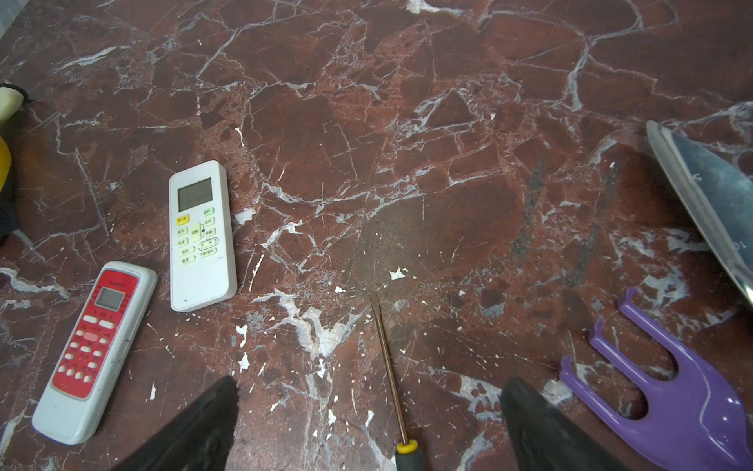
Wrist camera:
1. Starting at the middle of the photo, does the path to the purple hand rake at pixel column 667, row 391 head away from or towards the right border?
1: away from 2: towards
2
2. Tap the red-and-white remote at pixel column 95, row 350 on its right side, camera view. Does the red-and-white remote at pixel column 95, row 350 end up farther or closer, relative to the purple hand rake at pixel column 667, row 391?
1: closer 2: farther
2
3. If tape were laid horizontally from the left edge of the picture, which would it reach using less tape, the black-and-yellow screwdriver at pixel column 389, row 367 or the red-and-white remote at pixel column 95, row 350?
1: the black-and-yellow screwdriver 2: the red-and-white remote
2
4. Someone behind the camera has a finger on the white remote at pixel column 200, row 236. Should I tell them to slide it right or left to reach the black-and-yellow screwdriver at pixel column 389, row 367?
1: right 2: left
1
5. Suppose both were swapped for identical balls at the same spots. Which ball would appear tinier, the white remote at pixel column 200, row 236 or the purple hand rake at pixel column 667, row 391?
1: the white remote 2: the purple hand rake
1
